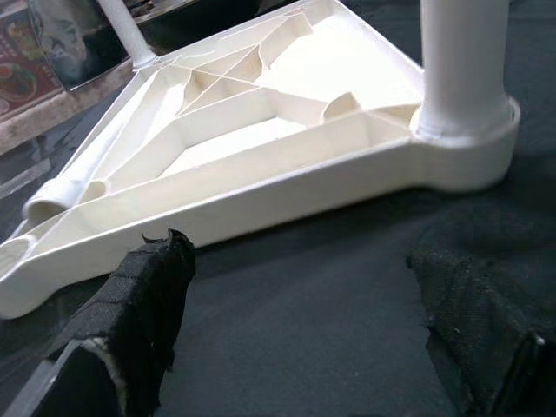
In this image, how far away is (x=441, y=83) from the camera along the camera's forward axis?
0.529 feet

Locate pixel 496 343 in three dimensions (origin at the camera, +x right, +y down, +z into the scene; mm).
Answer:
(41, 26, 68)

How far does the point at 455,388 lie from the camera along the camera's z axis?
7.8cm

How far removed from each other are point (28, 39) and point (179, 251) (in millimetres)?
983

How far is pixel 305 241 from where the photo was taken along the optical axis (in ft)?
0.653

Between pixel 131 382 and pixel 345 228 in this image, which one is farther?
pixel 345 228

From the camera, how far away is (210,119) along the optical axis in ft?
1.021

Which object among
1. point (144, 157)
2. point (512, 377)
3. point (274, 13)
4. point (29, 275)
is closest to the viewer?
point (512, 377)

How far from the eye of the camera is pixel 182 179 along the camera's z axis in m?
0.219

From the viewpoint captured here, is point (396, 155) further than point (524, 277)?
Yes

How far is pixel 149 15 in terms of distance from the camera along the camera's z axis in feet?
2.254

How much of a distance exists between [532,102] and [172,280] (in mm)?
226

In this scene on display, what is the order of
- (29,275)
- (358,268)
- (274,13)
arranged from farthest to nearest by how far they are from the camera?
(274,13), (29,275), (358,268)

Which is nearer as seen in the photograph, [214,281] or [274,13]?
[214,281]

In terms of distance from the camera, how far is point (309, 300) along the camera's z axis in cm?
17.1

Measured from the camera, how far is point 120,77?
2.908 feet

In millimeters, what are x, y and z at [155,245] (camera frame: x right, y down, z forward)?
(-32, 9, 90)

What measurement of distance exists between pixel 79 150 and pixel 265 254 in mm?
224

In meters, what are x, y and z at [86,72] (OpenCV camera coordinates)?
(-0.470, -0.327, 0.854)

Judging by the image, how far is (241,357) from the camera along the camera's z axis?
0.162 m

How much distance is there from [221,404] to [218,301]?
0.053m

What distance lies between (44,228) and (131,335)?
21.5cm

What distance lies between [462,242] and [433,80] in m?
0.075
